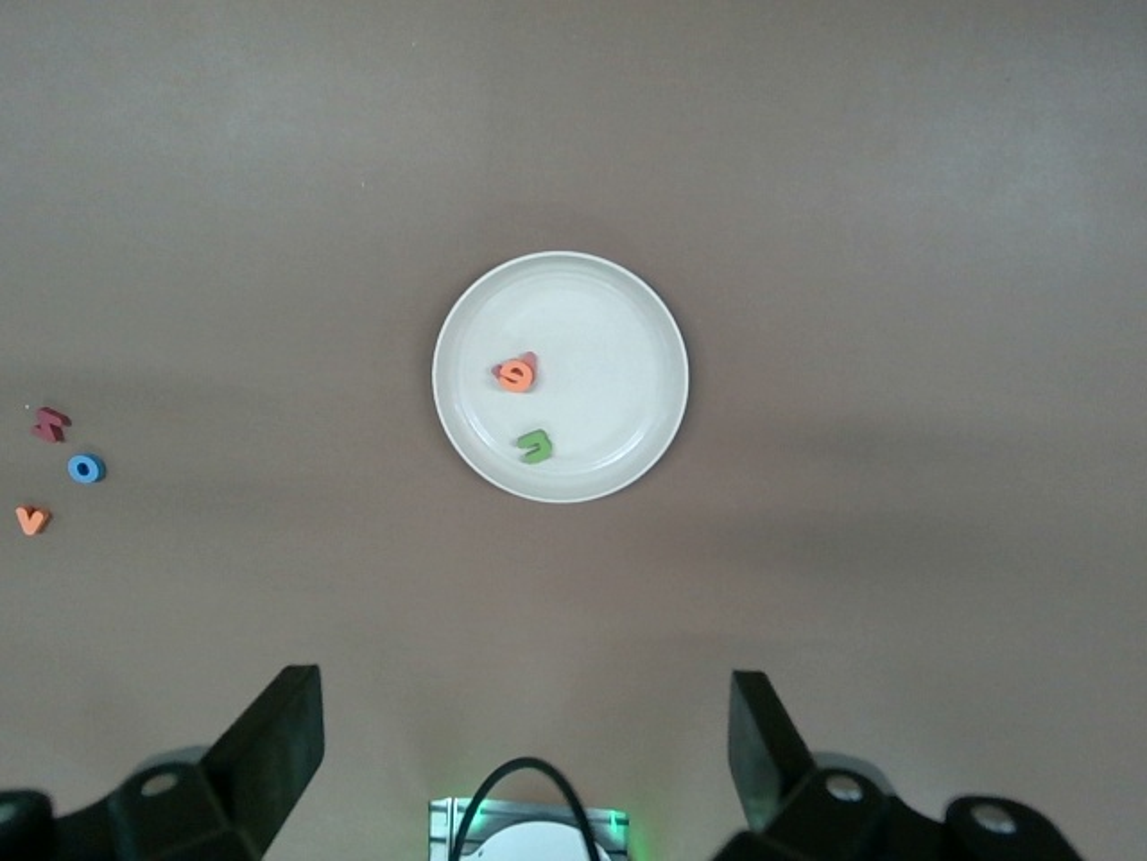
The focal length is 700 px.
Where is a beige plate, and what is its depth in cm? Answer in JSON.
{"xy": [619, 343], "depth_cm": 54.9}
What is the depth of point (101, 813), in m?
0.102
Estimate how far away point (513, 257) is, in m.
0.537
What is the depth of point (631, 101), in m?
0.506
